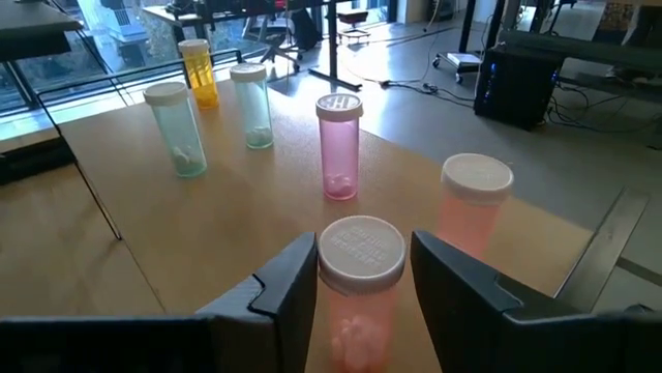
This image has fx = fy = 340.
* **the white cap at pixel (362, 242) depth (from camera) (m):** 0.094
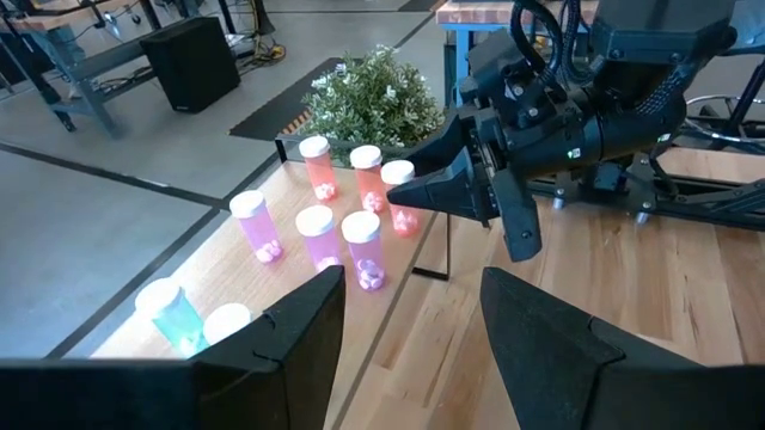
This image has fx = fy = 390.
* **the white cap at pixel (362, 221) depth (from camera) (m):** 0.270
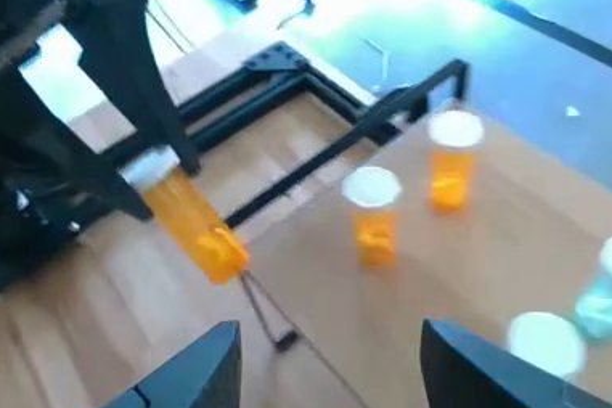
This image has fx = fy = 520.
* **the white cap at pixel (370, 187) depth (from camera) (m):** 0.262
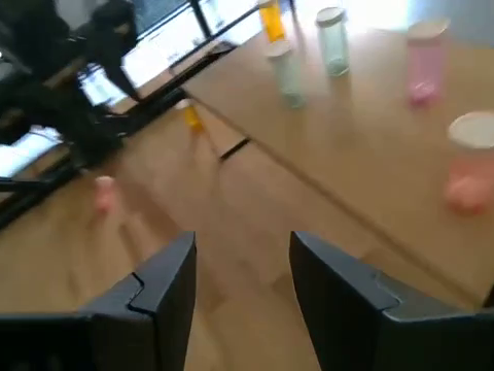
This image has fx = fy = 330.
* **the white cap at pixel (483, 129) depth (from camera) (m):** 0.174
